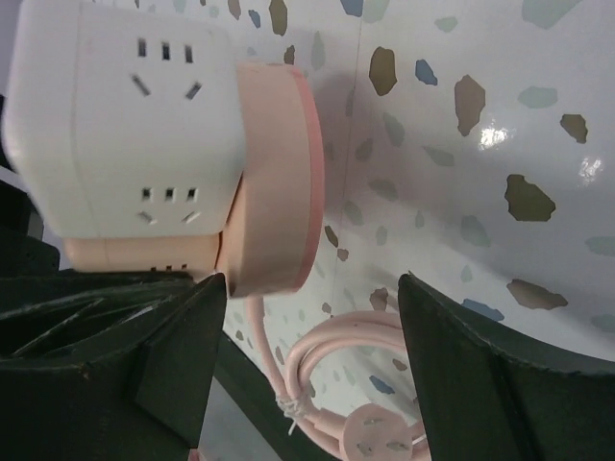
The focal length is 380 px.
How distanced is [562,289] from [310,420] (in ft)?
0.469

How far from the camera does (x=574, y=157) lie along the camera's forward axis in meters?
0.119

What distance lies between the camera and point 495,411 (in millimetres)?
72

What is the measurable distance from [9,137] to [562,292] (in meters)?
0.176

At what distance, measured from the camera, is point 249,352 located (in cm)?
39.4

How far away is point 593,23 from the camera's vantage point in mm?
104

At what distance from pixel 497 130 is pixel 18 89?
143 millimetres

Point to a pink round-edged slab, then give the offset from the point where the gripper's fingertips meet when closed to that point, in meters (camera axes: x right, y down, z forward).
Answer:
(274, 182), offset (-0.012, -0.035, -0.027)

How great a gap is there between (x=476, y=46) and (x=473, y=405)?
0.114m

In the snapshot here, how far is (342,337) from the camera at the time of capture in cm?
18.4

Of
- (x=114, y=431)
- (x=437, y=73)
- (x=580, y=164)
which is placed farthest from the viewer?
(x=437, y=73)

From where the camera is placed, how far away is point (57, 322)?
158 mm

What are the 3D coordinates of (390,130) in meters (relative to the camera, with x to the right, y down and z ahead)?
(0.033, -0.047, 0.166)

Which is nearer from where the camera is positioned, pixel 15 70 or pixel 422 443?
pixel 15 70

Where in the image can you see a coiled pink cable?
[336,375]

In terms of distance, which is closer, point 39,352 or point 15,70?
point 15,70

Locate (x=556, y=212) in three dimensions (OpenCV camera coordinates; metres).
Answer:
(0.083, -0.008, 0.128)

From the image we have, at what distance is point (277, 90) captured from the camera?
12.5cm

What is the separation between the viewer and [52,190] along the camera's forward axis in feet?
0.340
